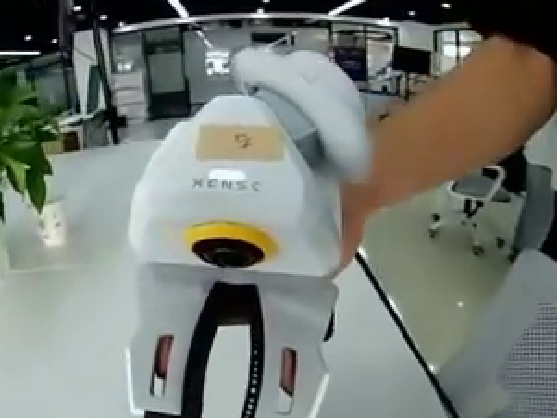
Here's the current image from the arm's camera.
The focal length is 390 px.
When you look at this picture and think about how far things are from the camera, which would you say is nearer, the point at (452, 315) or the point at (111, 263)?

the point at (111, 263)

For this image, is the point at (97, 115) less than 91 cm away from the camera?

no

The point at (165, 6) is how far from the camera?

roughly 528.4 cm

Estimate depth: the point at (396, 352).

roughly 38.2 cm

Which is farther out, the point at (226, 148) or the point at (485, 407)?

the point at (485, 407)

